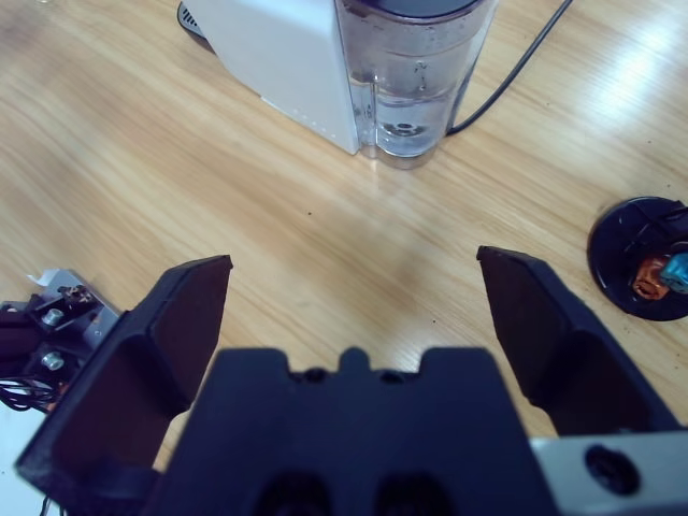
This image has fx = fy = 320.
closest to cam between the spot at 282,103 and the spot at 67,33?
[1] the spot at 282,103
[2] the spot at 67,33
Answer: [1]
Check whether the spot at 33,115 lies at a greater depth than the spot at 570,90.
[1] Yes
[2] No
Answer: [1]
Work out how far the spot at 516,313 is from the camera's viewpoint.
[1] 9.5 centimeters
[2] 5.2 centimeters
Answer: [1]
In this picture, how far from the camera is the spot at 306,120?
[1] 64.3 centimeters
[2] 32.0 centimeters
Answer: [2]
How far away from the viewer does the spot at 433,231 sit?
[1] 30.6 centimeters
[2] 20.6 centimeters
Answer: [1]
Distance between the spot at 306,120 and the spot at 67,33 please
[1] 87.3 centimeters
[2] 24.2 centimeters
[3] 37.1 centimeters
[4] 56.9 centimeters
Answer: [3]
